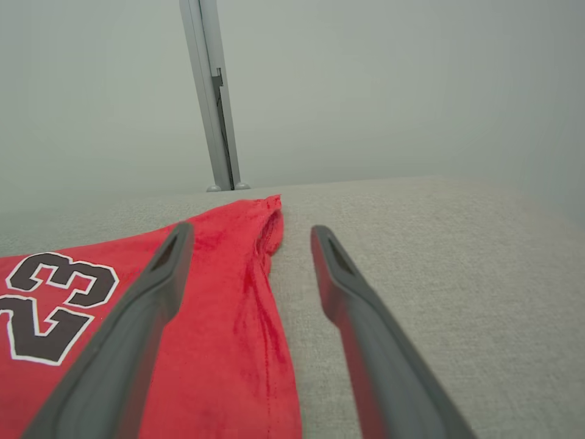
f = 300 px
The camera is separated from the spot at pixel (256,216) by 32.3 centimetres.
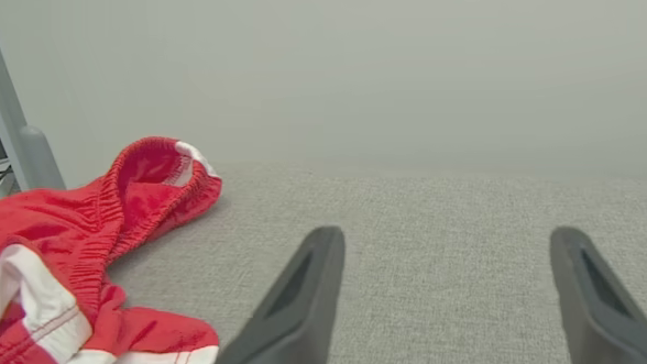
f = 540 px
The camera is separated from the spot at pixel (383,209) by 36.1 centimetres.
